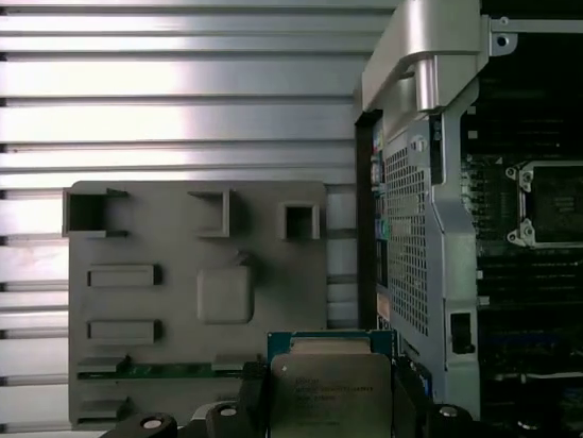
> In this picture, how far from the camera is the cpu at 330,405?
0.147 meters
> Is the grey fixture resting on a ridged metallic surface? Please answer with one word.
Yes
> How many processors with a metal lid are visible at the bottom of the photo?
There is one such processor.
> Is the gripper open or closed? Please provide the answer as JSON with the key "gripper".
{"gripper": "open"}
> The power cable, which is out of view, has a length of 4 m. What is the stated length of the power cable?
The stated length of the power cable is 4 m.
